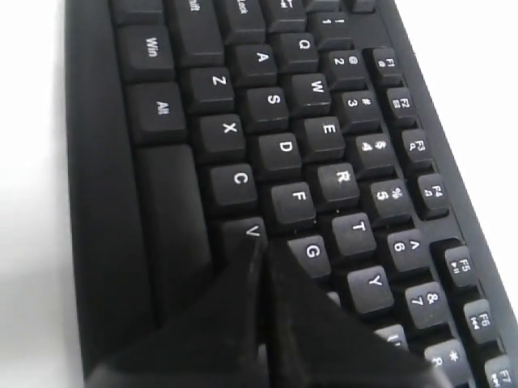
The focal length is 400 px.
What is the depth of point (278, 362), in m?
0.072
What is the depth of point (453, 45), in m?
0.219
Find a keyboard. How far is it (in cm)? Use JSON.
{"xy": [275, 154], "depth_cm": 14.2}
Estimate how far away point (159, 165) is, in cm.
13.0
